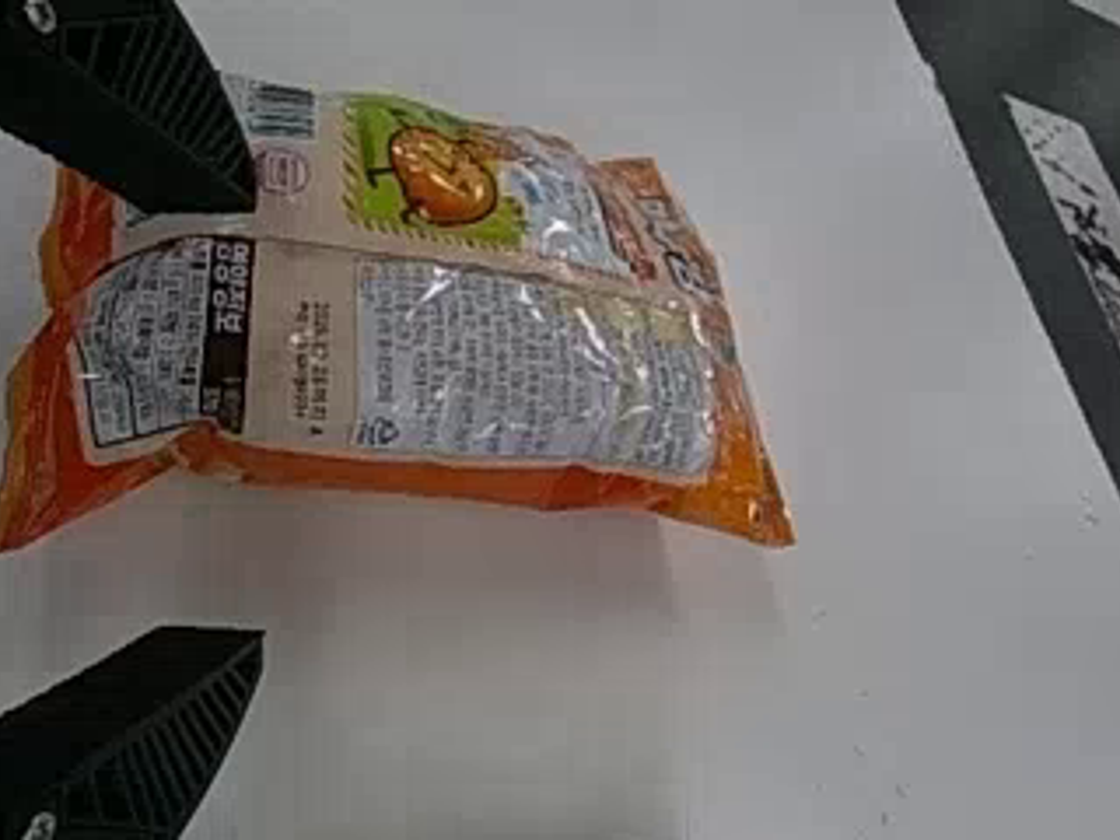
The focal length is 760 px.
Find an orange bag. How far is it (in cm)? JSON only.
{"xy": [491, 369], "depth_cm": 20.5}
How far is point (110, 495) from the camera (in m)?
0.181
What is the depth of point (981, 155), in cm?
220.0
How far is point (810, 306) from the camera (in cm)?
37.3
